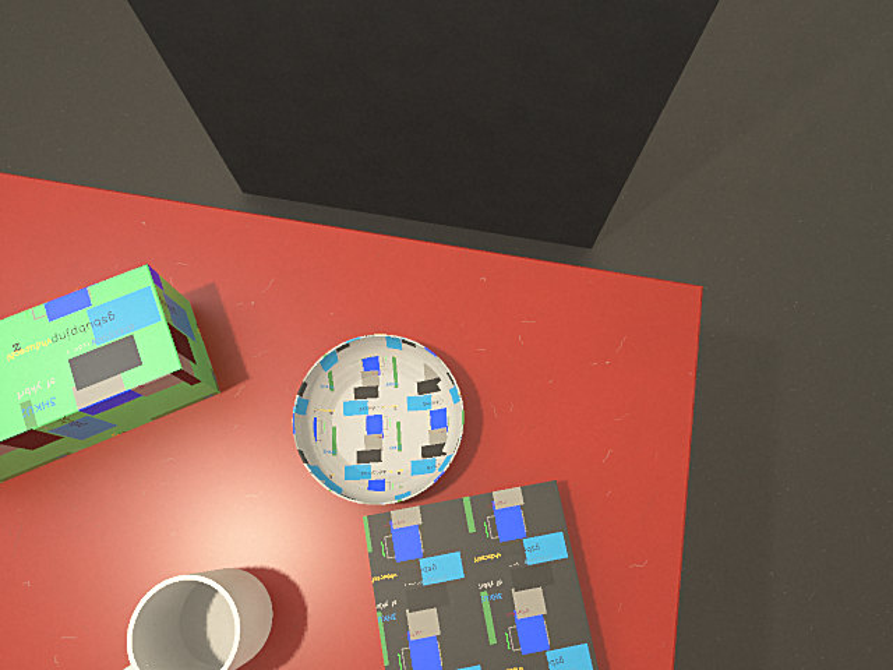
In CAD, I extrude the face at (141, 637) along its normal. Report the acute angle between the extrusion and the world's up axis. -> Roughly 90 deg
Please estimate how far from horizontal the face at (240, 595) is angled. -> Roughly 90 deg
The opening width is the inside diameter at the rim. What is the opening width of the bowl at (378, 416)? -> Roughly 12.6 centimeters
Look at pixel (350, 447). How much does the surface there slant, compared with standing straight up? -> Roughly 90 deg
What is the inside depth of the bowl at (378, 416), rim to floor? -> Roughly 3.4 centimeters
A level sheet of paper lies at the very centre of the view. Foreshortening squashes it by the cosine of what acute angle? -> Roughly 16 deg
